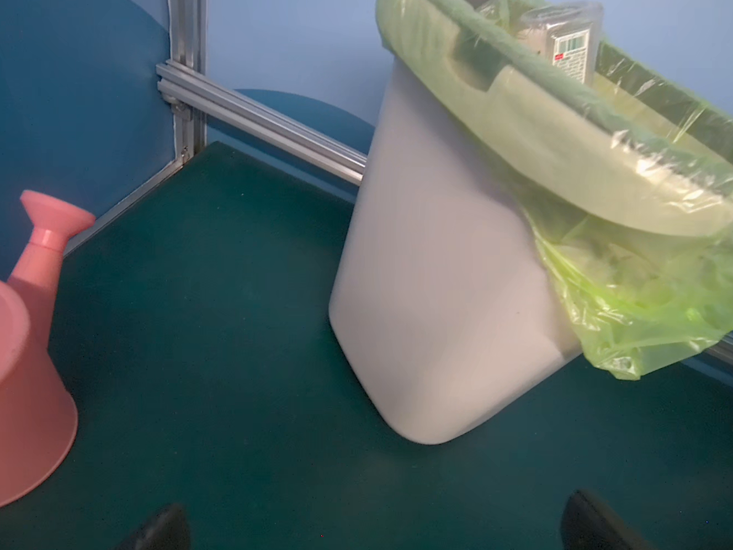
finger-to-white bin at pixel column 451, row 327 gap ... 160 mm
